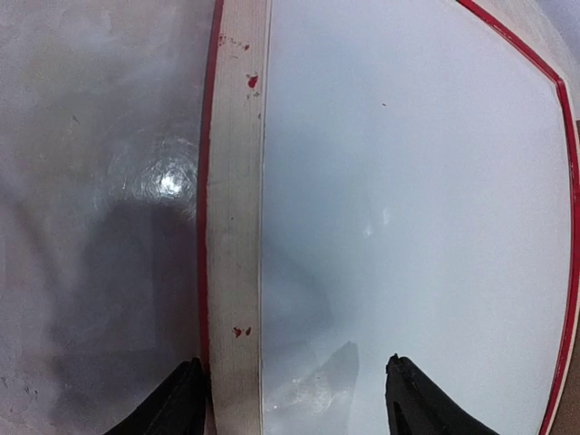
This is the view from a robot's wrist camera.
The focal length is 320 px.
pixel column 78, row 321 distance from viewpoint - 86 mm.
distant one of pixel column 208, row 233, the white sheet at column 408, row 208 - The white sheet at column 408, row 208.
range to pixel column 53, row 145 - 84 mm.
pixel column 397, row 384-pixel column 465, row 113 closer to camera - Pixel column 397, row 384.
